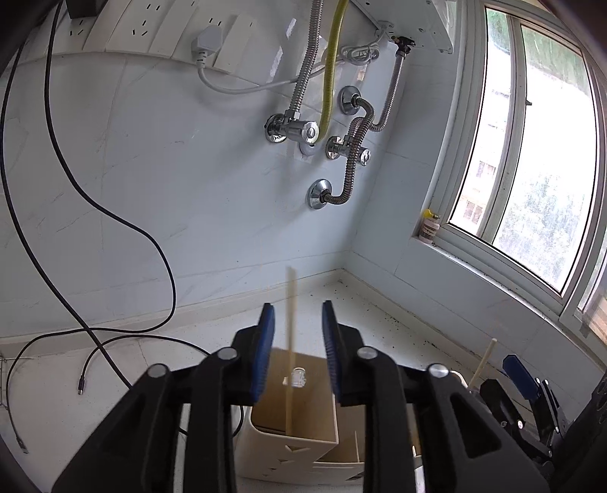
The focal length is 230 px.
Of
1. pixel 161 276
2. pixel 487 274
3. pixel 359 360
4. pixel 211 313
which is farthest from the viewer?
pixel 487 274

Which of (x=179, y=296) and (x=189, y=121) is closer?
(x=189, y=121)

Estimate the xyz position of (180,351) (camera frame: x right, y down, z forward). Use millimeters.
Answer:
(-189, 154, 313)

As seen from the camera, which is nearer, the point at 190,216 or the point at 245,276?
the point at 190,216

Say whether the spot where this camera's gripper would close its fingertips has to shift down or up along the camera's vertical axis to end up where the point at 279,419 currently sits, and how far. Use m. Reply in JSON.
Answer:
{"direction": "down", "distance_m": 0.154}

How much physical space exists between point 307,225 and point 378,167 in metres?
0.274

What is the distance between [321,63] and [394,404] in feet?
1.324

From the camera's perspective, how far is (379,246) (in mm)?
612

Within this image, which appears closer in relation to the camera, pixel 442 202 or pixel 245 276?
pixel 245 276

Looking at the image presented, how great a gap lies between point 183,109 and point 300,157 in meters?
0.218

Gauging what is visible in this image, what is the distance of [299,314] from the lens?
500 mm

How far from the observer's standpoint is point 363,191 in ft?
1.890

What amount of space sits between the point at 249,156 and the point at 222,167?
4.5cm

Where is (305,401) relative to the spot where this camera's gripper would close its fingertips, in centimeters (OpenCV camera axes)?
(0.6, 10.4, 6.0)

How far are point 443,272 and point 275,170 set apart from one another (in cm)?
45.1

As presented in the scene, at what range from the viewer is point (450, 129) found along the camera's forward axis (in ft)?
1.504

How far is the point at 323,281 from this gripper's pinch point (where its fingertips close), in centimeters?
50.7

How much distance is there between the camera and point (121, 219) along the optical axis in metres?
0.225

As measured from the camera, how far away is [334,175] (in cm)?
46.8

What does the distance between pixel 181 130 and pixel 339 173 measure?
33.5 cm

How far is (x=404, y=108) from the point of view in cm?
49.5

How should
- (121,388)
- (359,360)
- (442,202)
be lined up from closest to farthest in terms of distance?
(359,360) → (121,388) → (442,202)

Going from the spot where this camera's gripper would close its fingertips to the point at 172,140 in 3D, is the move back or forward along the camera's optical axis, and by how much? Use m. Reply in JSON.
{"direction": "forward", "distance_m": 0.097}

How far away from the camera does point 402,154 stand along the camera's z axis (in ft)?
1.736

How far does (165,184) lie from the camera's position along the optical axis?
0.821ft

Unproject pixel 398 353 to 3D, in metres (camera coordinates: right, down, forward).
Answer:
(0.219, 0.219, 0.453)

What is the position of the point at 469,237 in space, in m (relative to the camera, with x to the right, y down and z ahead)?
(0.447, -0.045, 0.496)
